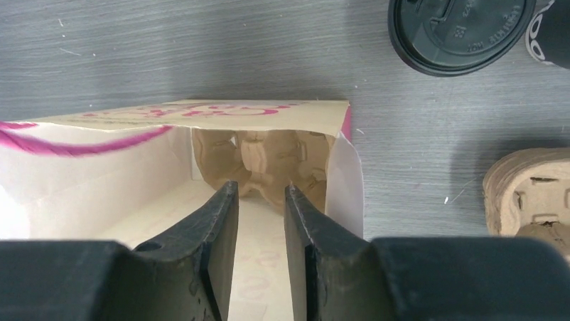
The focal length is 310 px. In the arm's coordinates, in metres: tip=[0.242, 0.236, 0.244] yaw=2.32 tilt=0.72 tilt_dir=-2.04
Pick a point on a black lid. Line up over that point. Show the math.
Black lid: at (459, 18)
Going straight down, the gripper lands at: (311, 139)
Gap right in the picture ≈ 0.106 m
Gap up in the picture ≈ 0.094 m
Picture right, in the arm's axes = (cos(yaw), sin(yaw)) = (cos(2.32), sin(2.32)) = (-0.681, 0.732)
Picture up, in the arm's axes = (-sin(yaw), cos(yaw)) = (-0.732, -0.681)
Move = gap right × picture right + gap up × picture up = 0.106 × (-0.681, 0.732) + 0.094 × (-0.732, -0.681) = (-0.141, 0.014) m
Target = tip + move = (0.242, 0.236) + (-0.141, 0.014) = (0.101, 0.250) m
Length of the move = √((-0.141)² + 0.014²) = 0.142 m
Lined up already (within 0.02 m)? 0.142 ≥ 0.02, so no
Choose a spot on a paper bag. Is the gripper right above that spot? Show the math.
Paper bag: at (97, 171)
Going straight down, the gripper lands at: (311, 139)
Gap right in the picture ≈ -0.160 m
Gap up in the picture ≈ -0.018 m
Picture right, in the arm's axes = (cos(yaw), sin(yaw)) = (cos(2.32), sin(2.32)) = (-0.681, 0.732)
Picture up, in the arm's axes = (-sin(yaw), cos(yaw)) = (-0.732, -0.681)
Move = gap right × picture right + gap up × picture up = -0.160 × (-0.681, 0.732) + (-0.018) × (-0.732, -0.681) = (0.122, -0.105) m
Target = tip + move = (0.242, 0.236) + (0.122, -0.105) = (0.364, 0.131) m
Length of the move = √(0.122² + (-0.105)²) = 0.161 m
Lined up (within 0.02 m)? 0.161 ≥ 0.02, so no
